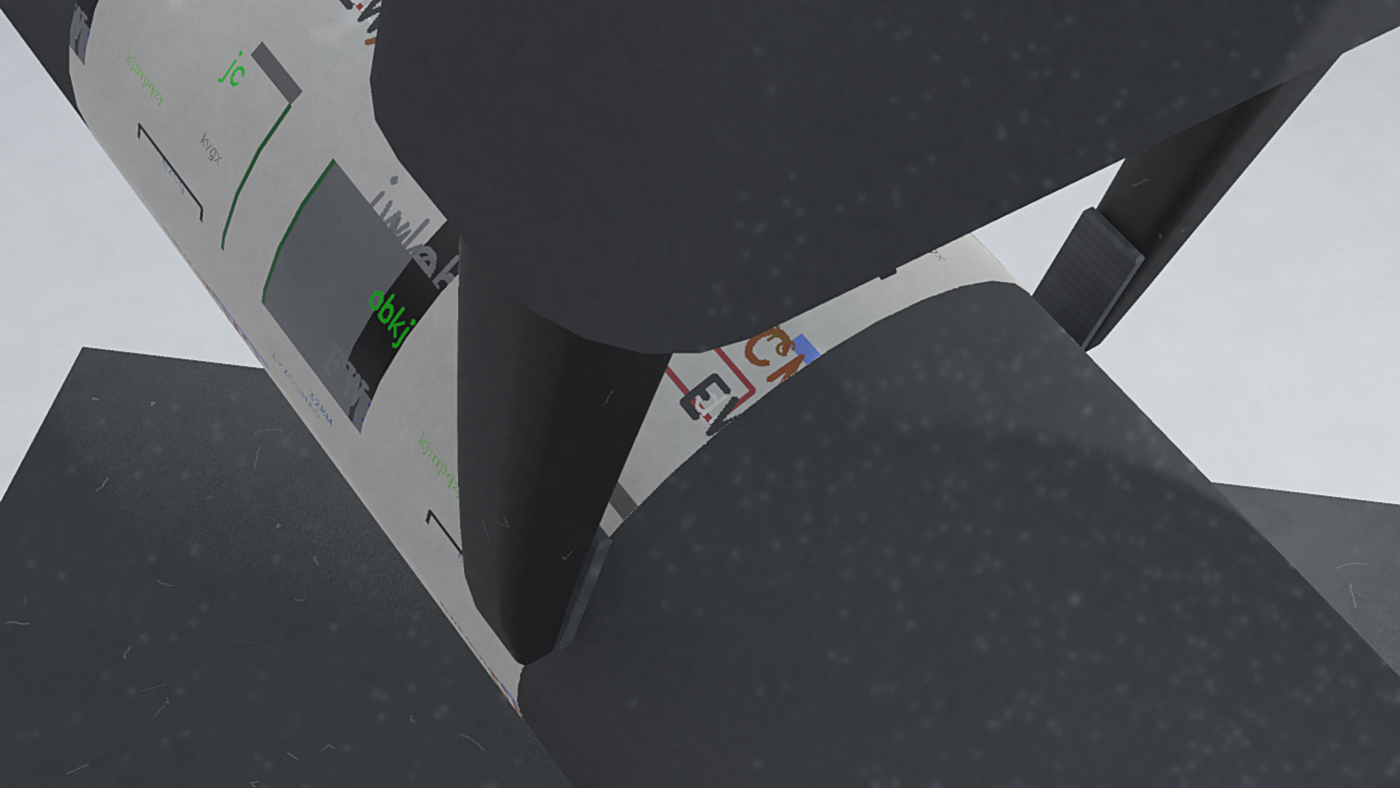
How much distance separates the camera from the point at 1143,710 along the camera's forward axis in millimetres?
191

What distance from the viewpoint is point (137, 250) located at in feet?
5.877

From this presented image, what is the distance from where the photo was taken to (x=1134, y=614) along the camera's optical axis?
7.74 inches

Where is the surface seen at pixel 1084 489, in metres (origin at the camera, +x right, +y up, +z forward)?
(0.043, -0.011, 0.205)

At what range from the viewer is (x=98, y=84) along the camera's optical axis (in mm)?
261

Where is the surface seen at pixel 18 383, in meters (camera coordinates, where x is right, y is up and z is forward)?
(-0.623, 0.010, 1.680)

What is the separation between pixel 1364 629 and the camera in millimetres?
547

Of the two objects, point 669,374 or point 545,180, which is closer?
point 545,180

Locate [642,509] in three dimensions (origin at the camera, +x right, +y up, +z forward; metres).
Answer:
(-0.007, -0.013, 0.208)

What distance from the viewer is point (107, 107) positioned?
0.261m

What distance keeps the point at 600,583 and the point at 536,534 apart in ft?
0.113

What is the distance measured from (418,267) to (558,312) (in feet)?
0.317

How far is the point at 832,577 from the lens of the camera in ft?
0.654

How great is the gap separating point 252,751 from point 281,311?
316 mm

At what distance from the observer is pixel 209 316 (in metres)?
1.731

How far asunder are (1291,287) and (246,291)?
161.0 cm

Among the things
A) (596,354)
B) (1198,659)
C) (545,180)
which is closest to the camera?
(545,180)

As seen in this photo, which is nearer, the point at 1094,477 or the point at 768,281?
the point at 768,281

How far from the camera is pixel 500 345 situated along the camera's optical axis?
0.153 m

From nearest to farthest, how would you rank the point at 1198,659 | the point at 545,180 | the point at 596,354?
the point at 545,180 < the point at 596,354 < the point at 1198,659

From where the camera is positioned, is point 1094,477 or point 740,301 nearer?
point 740,301

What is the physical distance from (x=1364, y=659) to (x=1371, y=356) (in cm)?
156.0

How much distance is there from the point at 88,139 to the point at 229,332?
1.105 feet
